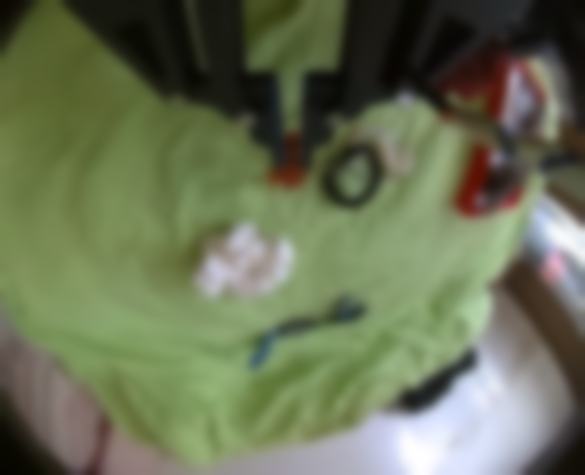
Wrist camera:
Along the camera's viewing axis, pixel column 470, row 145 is 22.2 centimeters out.
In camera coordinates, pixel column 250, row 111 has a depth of 7.6 centimeters.
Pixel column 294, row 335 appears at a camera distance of 33.5 centimeters.
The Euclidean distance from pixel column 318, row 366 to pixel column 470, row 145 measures 43.6 centimeters.
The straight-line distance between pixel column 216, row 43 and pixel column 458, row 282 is 65.0 centimeters.
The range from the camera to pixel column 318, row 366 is 35.3 centimeters.
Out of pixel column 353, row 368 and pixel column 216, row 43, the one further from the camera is pixel column 353, row 368.
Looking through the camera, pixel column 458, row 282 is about 46.4 centimeters away.
